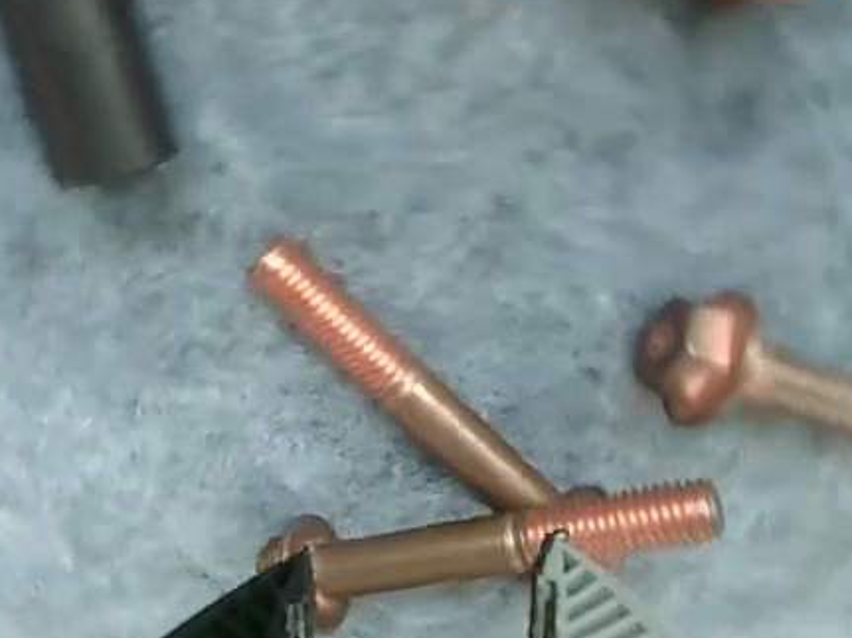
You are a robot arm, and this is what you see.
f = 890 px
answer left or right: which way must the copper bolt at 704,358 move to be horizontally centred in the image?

left

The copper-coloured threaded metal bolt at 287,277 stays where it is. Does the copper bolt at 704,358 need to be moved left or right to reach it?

left

